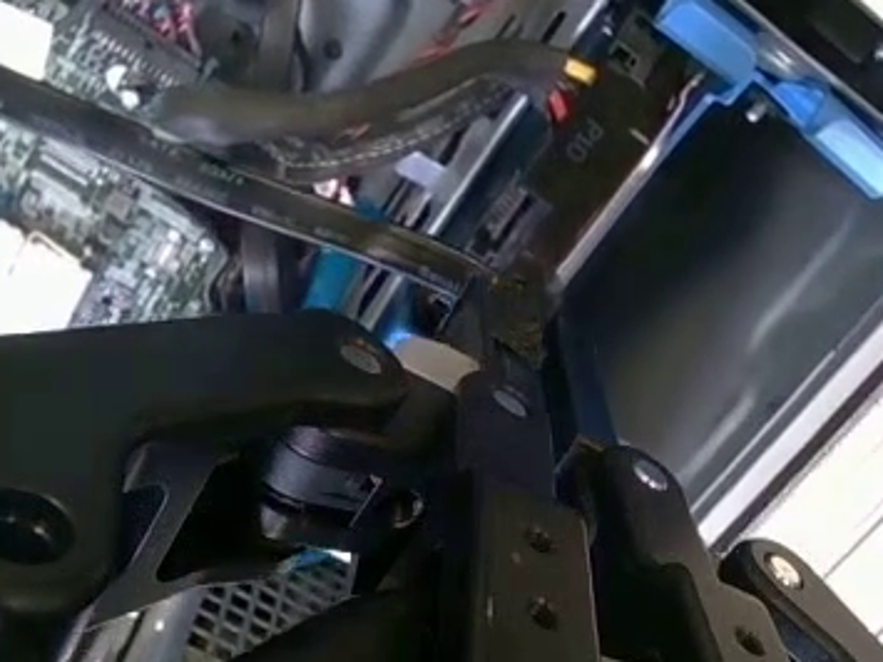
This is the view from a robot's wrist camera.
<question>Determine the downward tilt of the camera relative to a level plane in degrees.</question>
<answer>67°</answer>
